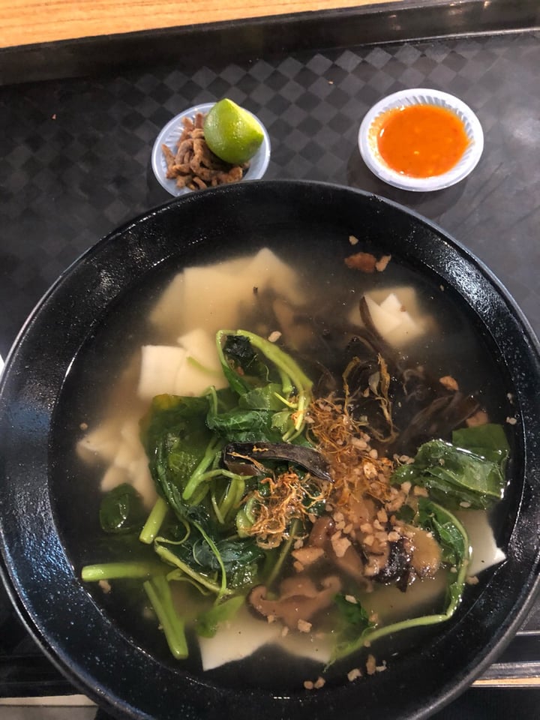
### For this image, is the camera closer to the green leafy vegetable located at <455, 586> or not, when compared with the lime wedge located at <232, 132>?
yes

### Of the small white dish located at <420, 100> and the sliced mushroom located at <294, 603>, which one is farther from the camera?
the small white dish

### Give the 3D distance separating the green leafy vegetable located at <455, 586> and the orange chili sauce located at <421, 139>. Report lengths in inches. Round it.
9 inches

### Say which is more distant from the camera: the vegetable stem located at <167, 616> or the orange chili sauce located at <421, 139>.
the orange chili sauce

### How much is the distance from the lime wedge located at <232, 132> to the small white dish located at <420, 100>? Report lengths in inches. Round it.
4 inches

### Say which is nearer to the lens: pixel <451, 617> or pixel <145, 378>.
pixel <451, 617>

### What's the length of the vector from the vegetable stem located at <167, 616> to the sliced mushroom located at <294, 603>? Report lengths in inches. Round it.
2 inches

